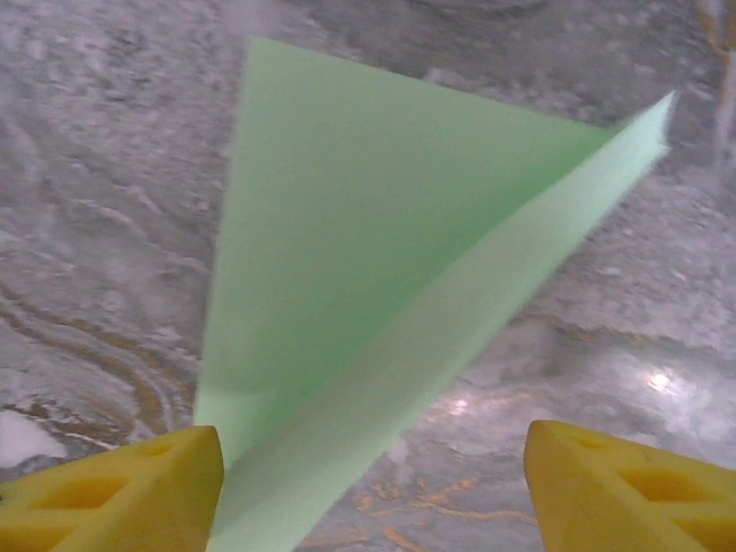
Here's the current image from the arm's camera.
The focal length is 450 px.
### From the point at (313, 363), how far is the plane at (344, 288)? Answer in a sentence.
I get 0.8 inches.

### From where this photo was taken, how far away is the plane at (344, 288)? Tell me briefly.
About 4.2 inches.

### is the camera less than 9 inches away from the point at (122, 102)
yes

